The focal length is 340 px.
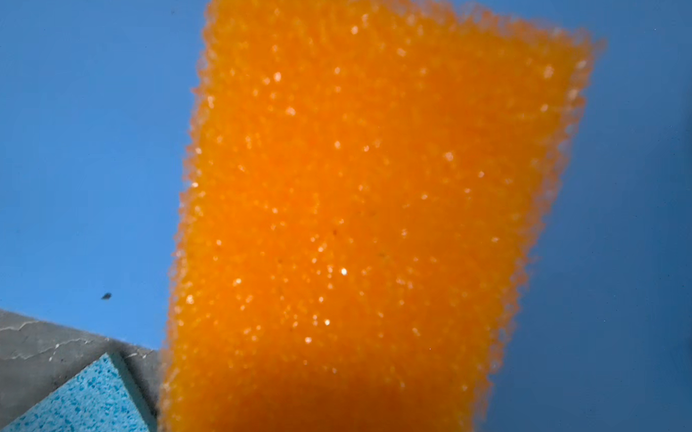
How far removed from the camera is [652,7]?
0.162 meters

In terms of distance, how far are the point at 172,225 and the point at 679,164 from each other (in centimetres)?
19.2

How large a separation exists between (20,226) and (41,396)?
0.626 ft

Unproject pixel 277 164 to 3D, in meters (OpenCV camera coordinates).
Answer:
(-0.012, -0.008, 0.061)

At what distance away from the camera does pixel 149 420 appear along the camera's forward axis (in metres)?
0.216

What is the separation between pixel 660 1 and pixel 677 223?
8.8 cm

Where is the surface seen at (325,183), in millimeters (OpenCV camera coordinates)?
(-4, -5, 61)

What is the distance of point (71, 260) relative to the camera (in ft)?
0.380

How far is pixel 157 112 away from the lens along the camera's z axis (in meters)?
0.132

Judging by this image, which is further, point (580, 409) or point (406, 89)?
point (580, 409)

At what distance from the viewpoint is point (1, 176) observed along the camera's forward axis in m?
0.121

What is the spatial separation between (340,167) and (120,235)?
0.101 metres

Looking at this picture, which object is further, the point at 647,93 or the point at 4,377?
the point at 4,377

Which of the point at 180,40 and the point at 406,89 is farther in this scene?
the point at 180,40

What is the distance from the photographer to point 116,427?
208 mm

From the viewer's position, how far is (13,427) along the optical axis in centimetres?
20.2

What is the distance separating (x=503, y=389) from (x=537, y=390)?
0.44 inches

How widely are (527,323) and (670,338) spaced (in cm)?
4.9

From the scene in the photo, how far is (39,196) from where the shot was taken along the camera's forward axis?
120mm

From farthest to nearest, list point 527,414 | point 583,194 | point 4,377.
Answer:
point 4,377, point 583,194, point 527,414

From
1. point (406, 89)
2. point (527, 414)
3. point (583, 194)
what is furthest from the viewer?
point (583, 194)

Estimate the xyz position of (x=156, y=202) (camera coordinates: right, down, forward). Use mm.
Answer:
(-71, -4, 124)

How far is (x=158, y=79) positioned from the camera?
0.136 m
